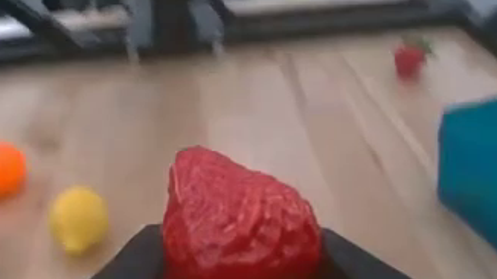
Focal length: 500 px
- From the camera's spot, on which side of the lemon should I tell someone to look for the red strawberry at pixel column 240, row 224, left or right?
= right
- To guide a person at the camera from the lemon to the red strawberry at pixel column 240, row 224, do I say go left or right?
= right
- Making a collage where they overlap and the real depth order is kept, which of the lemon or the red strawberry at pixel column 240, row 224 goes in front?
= the red strawberry
